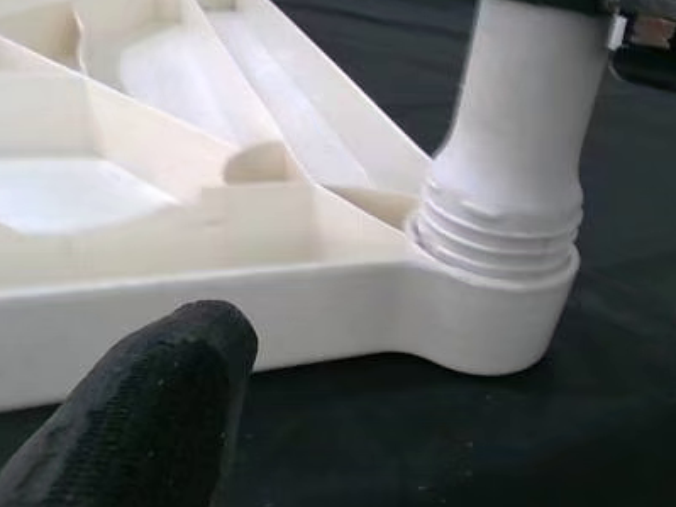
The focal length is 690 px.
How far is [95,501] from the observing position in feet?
0.214

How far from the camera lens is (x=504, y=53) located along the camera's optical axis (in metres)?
0.174

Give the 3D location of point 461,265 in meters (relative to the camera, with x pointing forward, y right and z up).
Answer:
(0.206, 0.038, -0.004)

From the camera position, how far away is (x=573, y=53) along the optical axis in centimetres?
16.8

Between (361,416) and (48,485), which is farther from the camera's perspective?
(361,416)

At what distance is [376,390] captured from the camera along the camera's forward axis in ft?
0.718

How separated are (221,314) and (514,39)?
0.115 meters

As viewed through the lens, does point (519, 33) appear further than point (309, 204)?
No

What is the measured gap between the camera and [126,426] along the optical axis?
0.072 meters

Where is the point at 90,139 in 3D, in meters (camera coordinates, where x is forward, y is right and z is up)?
(0.336, -0.114, 0.053)

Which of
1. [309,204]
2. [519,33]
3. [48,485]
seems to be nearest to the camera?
[48,485]

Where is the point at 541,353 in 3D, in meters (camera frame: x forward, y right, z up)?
(0.228, 0.069, -0.034)

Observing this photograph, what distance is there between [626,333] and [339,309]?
0.378 ft

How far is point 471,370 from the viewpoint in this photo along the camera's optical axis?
222 mm

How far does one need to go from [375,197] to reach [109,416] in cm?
17.9

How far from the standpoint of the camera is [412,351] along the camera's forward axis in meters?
0.228

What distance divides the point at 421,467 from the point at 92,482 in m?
0.142

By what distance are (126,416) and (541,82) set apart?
0.139m

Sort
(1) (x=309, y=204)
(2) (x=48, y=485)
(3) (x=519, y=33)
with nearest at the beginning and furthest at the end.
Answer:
(2) (x=48, y=485) < (3) (x=519, y=33) < (1) (x=309, y=204)

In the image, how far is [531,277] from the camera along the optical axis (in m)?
0.204

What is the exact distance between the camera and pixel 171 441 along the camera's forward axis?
0.246ft

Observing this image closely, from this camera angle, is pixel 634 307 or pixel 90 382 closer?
pixel 90 382

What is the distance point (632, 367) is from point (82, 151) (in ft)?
0.855
